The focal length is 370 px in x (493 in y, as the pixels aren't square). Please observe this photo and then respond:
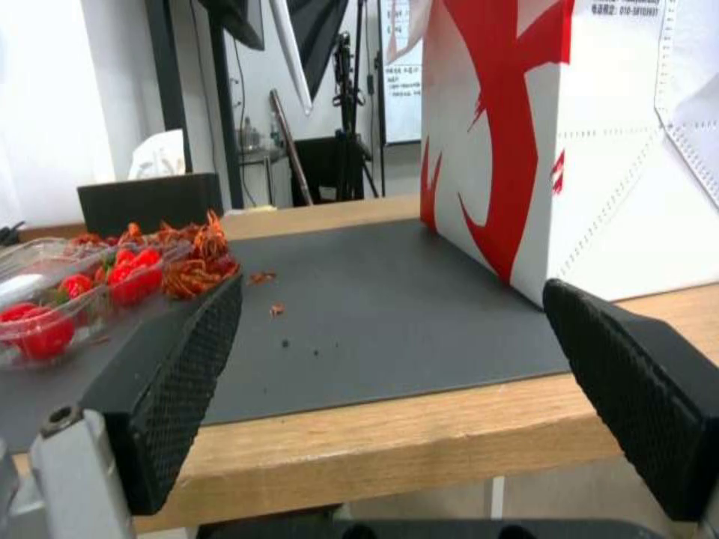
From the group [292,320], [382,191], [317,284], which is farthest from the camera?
[382,191]

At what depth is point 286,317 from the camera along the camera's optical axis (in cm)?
31.0

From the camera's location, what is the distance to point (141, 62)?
903 millimetres

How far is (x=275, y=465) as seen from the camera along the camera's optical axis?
6.83 inches

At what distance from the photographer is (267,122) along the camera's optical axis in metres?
2.703

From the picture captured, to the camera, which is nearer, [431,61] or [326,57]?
[431,61]

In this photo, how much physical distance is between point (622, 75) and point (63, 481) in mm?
313

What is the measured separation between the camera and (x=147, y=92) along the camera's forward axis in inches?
36.13

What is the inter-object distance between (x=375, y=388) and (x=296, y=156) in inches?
98.50

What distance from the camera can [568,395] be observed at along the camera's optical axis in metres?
0.188

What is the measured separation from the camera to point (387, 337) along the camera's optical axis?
0.262 meters

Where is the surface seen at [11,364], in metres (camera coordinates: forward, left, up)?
(0.270, 0.262, -0.052)

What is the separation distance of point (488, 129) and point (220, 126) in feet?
3.826

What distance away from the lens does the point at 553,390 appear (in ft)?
0.634

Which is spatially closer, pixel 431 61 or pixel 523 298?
pixel 523 298

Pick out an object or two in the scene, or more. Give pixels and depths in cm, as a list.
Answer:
- dark mat (375, 314): 29.5 cm

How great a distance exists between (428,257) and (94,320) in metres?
0.324

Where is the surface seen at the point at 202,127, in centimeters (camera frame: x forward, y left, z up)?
(111.6, 49.0, 33.3)
